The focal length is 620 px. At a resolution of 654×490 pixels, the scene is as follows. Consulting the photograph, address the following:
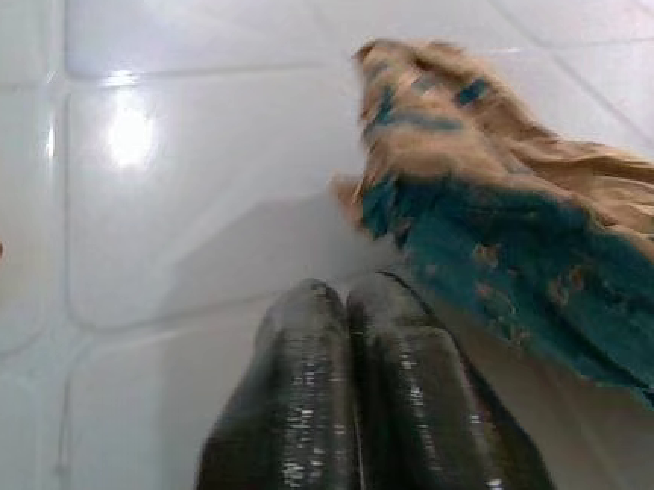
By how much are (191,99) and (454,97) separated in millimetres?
88

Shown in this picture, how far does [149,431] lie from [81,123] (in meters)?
0.102

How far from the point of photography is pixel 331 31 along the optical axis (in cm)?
25.7

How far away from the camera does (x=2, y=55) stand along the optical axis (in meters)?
0.193

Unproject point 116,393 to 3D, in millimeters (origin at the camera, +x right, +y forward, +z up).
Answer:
(-39, 110, -27)

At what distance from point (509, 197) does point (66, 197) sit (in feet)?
0.338

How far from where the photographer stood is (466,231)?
114 mm

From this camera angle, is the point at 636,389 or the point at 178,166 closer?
the point at 636,389

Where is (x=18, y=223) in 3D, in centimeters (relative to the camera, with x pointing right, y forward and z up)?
(-7.1, 13.7, 0.5)

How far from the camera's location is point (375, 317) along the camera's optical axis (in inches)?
3.19

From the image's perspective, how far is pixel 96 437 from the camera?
103mm

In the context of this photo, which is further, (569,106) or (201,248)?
(569,106)

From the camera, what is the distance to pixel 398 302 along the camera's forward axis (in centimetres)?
8.4

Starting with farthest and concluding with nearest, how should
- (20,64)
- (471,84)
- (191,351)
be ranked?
(20,64), (471,84), (191,351)

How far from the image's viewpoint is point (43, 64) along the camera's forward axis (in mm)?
194

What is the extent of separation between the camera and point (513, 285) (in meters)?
0.112

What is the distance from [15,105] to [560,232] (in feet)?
0.494

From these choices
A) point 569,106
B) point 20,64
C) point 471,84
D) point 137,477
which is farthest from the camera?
point 569,106

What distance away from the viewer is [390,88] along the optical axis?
138mm

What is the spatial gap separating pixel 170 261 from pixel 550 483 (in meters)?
0.097

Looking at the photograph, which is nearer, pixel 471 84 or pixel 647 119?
pixel 471 84

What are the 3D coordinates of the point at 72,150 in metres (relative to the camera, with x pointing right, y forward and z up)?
(-0.069, 0.163, 0.025)

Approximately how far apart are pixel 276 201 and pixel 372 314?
0.282 ft
